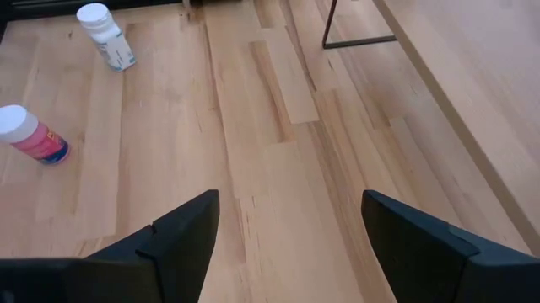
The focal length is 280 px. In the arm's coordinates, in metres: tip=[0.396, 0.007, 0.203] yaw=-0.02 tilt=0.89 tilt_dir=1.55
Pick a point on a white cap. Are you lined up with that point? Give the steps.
White cap: at (19, 122)
Spot straight below the gripper: (276, 271)
Error right in the image ~ -0.270 m
Error up in the image ~ 0.133 m
Image right, in the arm's axes = (cos(yaw), sin(yaw)) = (cos(-0.02), sin(-0.02)) = (1.000, -0.020)
Image up, in the arm's axes = (-sin(yaw), cos(yaw)) = (0.020, 1.000)
Move = error right * image right + error up * image up = -0.270 * (1.000, -0.020) + 0.133 * (0.020, 1.000) = (-0.267, 0.138) m
Target = tip + move = (0.396, 0.007) + (-0.267, 0.138) = (0.129, 0.145) m
Distance to move = sqrt((-0.267)**2 + 0.138**2) = 0.301 m
Lined up (within 0.02 m)? 0.301 >= 0.02, so no
